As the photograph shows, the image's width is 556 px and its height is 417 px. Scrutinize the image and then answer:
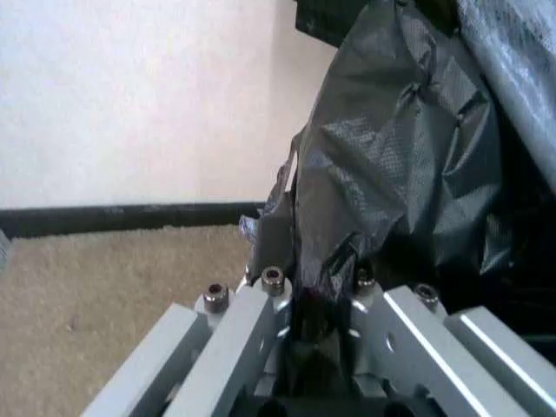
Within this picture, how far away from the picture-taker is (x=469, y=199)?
3.94 inches

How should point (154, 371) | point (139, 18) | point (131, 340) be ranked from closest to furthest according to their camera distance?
point (154, 371)
point (139, 18)
point (131, 340)

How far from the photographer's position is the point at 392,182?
93mm

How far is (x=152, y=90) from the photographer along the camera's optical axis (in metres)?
0.384

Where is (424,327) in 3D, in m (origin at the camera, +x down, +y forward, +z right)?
(0.022, 0.069, 0.037)

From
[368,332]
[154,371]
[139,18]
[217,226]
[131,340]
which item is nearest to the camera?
[154,371]

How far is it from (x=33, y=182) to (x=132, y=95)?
0.736 feet

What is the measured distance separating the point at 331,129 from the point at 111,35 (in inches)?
13.58

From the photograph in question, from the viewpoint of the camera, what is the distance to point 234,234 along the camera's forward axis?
593mm

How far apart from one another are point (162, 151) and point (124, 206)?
13.4 centimetres

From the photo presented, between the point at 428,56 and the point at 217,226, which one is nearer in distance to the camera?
the point at 428,56

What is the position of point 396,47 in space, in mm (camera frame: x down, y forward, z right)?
(-45, 104, 44)

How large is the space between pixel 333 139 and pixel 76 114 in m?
0.425

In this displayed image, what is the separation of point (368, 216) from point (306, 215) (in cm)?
2.1

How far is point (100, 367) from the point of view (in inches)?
17.06

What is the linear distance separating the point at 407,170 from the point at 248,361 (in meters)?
0.068

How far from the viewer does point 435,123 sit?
95 millimetres

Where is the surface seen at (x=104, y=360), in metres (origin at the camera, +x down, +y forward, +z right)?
(0.182, 0.439, -0.277)

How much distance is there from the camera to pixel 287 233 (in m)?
0.108

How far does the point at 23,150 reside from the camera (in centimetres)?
41.0

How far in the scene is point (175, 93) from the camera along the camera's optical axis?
39.3 centimetres

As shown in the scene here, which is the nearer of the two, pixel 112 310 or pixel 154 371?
pixel 154 371

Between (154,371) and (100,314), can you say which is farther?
(100,314)
